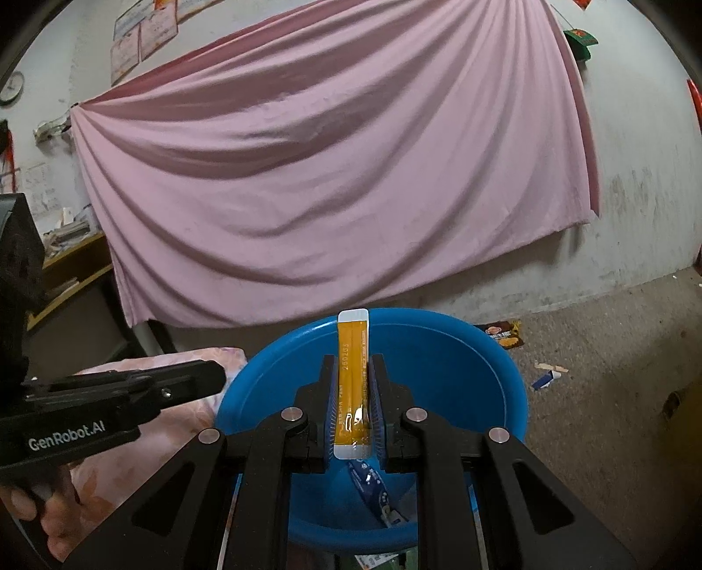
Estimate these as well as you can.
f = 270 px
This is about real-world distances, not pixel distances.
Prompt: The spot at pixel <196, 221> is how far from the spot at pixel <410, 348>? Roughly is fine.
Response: Roughly 74 cm.

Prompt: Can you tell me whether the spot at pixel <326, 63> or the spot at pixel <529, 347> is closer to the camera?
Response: I'd say the spot at pixel <326, 63>.

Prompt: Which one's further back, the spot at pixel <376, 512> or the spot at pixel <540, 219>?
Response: The farther one is the spot at pixel <540, 219>.

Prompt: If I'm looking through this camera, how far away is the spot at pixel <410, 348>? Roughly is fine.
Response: The spot at pixel <410, 348> sits about 32 cm away.

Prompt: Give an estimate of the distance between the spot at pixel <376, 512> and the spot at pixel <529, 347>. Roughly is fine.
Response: They're about 75 cm apart.

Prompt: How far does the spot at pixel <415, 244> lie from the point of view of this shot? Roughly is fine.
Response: About 71 cm.

